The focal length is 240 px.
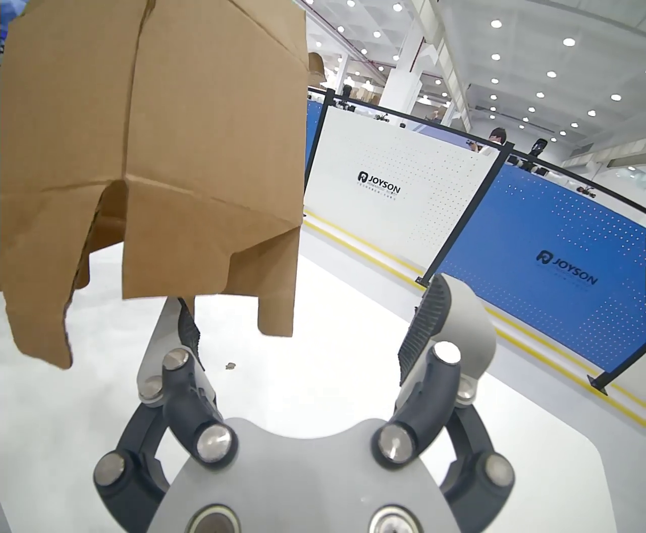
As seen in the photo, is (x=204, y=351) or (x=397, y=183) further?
(x=397, y=183)

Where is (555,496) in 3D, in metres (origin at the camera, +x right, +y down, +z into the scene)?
(0.351, 0.328, 0.303)

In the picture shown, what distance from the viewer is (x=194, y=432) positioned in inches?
2.55

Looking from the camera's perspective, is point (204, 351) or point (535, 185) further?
point (535, 185)

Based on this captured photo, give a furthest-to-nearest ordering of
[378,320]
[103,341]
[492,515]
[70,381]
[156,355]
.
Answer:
[378,320], [103,341], [70,381], [156,355], [492,515]

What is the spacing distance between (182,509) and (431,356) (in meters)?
0.07

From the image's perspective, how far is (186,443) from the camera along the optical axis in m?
0.06

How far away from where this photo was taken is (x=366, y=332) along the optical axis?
0.48 meters

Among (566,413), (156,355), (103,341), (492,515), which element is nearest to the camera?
(492,515)

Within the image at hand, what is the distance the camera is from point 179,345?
85 millimetres

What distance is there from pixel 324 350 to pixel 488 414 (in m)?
0.30

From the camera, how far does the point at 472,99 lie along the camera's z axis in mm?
5509

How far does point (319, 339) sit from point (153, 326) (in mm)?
260

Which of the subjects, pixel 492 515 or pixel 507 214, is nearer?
pixel 492 515

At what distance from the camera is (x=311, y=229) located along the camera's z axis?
219.1 centimetres

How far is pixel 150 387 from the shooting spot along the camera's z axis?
78 mm

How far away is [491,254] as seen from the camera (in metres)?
1.65

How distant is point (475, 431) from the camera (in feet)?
0.24

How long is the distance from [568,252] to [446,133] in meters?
1.07

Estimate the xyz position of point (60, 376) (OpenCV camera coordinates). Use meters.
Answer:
(-0.296, 0.128, 0.271)

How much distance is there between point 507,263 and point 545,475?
65.37 inches

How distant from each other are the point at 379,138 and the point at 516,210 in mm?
1039

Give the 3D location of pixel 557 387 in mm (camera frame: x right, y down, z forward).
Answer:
(1669, 812, 1530)
